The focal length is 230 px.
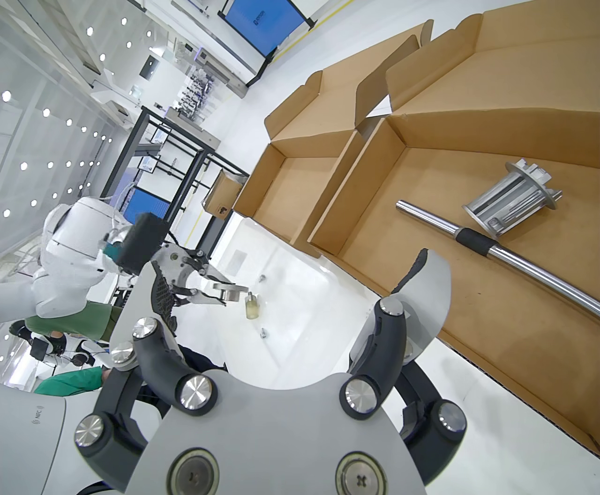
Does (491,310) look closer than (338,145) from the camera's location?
Yes

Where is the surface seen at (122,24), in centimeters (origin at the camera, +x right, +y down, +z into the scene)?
(-294.8, -387.9, 372.7)

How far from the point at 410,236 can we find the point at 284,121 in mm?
468

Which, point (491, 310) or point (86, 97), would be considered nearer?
point (491, 310)

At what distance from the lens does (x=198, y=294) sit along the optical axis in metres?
0.320

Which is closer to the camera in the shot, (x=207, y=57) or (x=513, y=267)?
(x=513, y=267)

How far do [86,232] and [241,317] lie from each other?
326mm

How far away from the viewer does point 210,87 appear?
4271mm

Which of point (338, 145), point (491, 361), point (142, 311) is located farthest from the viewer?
point (338, 145)

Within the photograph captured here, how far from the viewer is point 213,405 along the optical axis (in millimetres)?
56

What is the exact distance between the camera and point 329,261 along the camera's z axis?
14.91 inches

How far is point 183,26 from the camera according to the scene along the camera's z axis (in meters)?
3.290

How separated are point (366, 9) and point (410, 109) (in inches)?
110.79

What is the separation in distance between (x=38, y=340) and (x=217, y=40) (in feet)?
15.428

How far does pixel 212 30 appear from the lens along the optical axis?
3386 mm

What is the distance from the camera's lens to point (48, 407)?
36.4 centimetres

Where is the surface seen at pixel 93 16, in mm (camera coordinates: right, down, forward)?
(-3152, -3666, 3290)

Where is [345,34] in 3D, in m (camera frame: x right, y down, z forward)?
(0.608, -2.086, 2.171)

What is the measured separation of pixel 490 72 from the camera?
0.228m

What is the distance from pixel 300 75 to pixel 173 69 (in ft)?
10.316

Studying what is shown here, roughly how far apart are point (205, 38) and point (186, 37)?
1.104 ft

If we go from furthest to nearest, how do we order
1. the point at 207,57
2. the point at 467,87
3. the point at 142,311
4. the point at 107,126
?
the point at 107,126 → the point at 207,57 → the point at 467,87 → the point at 142,311

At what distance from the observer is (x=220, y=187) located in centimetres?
139.3
